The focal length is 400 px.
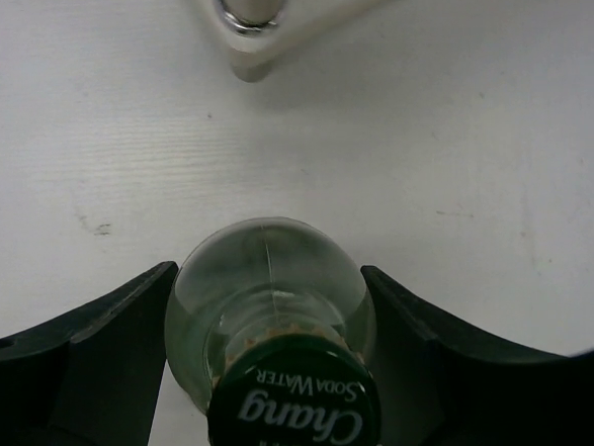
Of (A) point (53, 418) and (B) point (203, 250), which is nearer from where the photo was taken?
(A) point (53, 418)

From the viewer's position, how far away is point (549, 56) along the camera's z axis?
24.7cm

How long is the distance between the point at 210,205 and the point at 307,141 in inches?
2.55

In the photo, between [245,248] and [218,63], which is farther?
[218,63]

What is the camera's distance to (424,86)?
9.23 inches

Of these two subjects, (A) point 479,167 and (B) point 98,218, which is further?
(A) point 479,167

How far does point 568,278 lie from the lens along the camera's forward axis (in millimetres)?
250

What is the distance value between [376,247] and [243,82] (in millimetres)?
120

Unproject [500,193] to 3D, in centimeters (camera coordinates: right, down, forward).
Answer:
(12.3, -1.8, 24.2)

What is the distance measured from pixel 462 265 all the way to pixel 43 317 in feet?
0.780

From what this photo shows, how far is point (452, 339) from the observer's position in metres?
0.079

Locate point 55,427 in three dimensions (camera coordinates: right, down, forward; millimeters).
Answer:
(-43, 36, 68)

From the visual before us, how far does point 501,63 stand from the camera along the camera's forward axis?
0.794ft

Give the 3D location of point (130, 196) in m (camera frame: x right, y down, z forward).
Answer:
(-0.090, -0.014, 0.209)

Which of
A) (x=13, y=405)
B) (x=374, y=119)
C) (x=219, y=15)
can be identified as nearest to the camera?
(x=13, y=405)

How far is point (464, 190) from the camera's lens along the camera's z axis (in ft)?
0.783

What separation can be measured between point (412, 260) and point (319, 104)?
0.105 meters

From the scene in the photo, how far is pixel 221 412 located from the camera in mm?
66

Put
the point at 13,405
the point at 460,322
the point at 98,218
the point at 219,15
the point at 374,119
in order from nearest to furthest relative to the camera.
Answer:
1. the point at 13,405
2. the point at 460,322
3. the point at 219,15
4. the point at 98,218
5. the point at 374,119

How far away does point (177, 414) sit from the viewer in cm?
21.1

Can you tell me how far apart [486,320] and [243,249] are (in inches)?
7.83

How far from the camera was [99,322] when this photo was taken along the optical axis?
87 millimetres
